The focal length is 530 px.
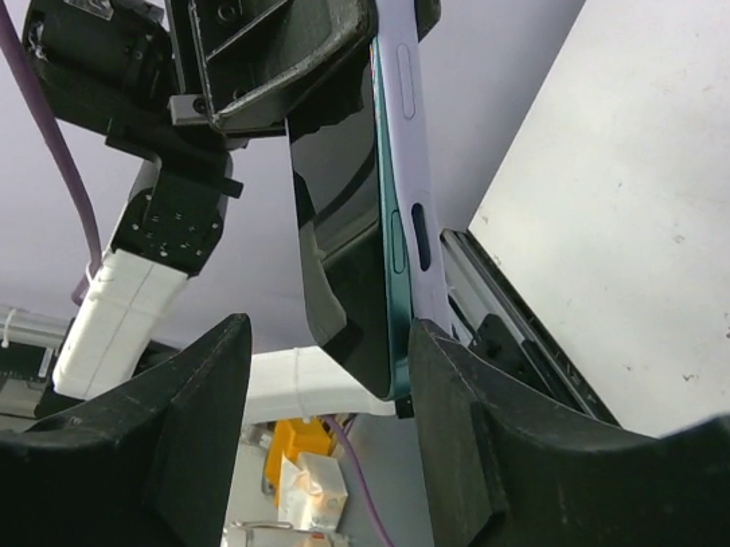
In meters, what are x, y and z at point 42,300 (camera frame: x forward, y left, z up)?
(0.692, 0.436, -0.036)

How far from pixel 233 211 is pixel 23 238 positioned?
264mm

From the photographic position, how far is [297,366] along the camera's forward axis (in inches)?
17.98

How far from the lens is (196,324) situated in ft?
2.513

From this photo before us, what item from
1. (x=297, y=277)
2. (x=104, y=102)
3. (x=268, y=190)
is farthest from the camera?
(x=297, y=277)

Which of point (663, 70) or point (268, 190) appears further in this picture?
point (268, 190)

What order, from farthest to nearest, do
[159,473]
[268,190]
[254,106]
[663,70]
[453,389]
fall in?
[268,190], [663,70], [254,106], [453,389], [159,473]

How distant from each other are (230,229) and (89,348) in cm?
32.4

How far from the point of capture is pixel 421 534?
2.089ft

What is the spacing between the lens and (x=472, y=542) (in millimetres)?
82

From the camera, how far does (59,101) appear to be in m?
0.262

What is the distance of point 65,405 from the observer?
413 millimetres

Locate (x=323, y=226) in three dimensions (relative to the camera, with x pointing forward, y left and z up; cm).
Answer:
(17.7, 1.4, 1.6)

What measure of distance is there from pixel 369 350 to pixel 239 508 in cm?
306.8

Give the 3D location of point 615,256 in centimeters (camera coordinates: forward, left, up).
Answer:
(46.4, -21.5, 1.5)

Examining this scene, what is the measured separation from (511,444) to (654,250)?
16.59 inches

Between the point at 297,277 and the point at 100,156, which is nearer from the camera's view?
the point at 100,156

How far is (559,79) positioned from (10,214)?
668 mm

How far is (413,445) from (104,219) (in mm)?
489

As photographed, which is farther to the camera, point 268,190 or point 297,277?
point 297,277

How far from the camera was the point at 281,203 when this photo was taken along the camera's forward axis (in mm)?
682

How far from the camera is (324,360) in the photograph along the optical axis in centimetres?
46.0

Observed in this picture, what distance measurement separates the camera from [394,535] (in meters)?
0.693
